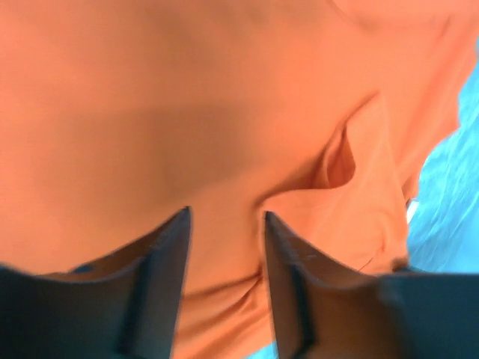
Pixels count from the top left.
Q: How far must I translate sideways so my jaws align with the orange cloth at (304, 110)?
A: 4.9 cm right
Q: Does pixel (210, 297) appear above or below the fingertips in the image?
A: below
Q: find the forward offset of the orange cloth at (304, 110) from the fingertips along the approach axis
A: 8.0 cm
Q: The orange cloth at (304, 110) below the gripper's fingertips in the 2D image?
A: no
